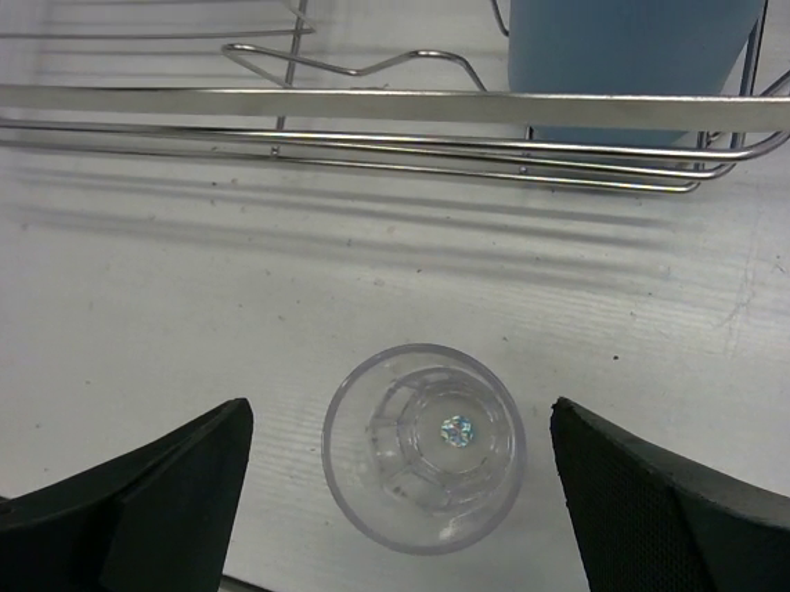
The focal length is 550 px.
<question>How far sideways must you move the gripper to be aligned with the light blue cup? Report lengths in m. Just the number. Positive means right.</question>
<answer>0.051</answer>
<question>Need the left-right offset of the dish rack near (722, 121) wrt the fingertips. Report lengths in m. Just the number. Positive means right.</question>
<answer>0.073</answer>
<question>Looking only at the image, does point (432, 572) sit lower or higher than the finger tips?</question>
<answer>lower</answer>
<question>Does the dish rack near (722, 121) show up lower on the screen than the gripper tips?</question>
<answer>no</answer>
